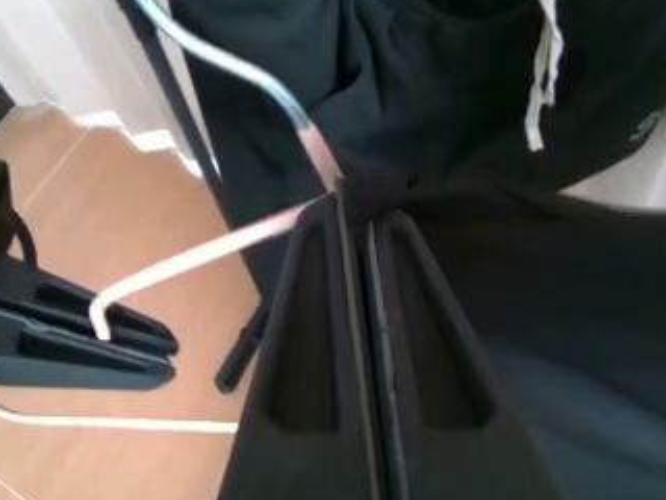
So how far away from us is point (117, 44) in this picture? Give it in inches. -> roughly 49.7 in
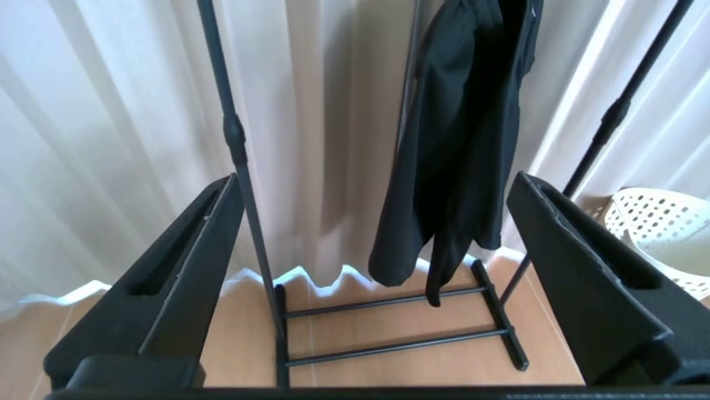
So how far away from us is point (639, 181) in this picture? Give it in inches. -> roughly 43.5 in
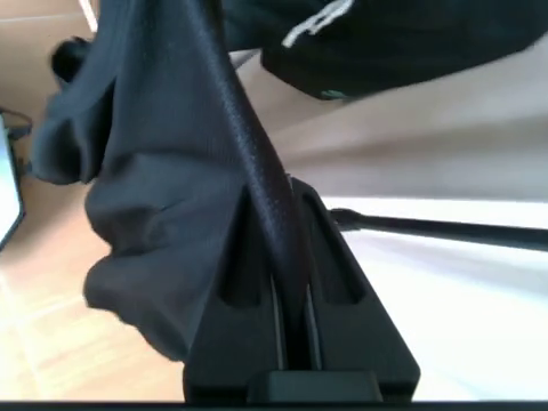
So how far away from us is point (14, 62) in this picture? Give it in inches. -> roughly 35.8 in
